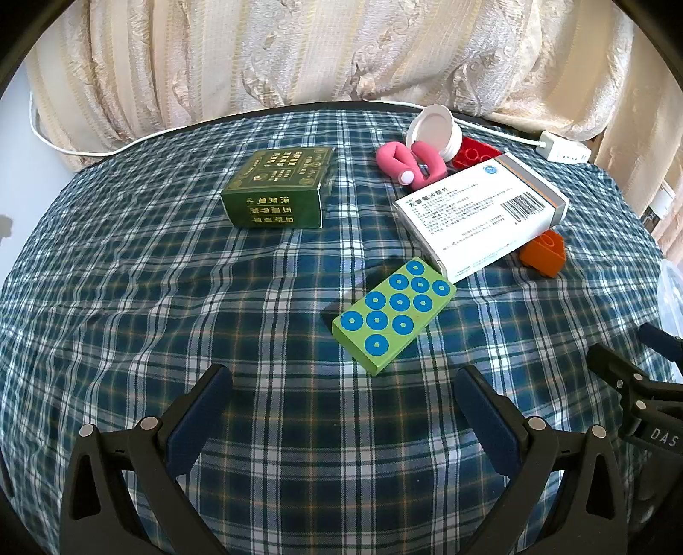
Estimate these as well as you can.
Input: Depth estimate for the spot at pixel <294, 444>, please.
[A] 7.5 inches
[B] 3.7 inches
Output: B
Input: What distance separates the spot at pixel <337, 210> from the camera?
[A] 16.8 inches
[B] 10.9 inches
[C] 25.7 inches
[D] 7.1 inches
Output: D
Input: how far between the spot at pixel <129, 395> and the spot at pixel <134, 237>
[A] 5.5 inches
[B] 9.1 inches
Output: A
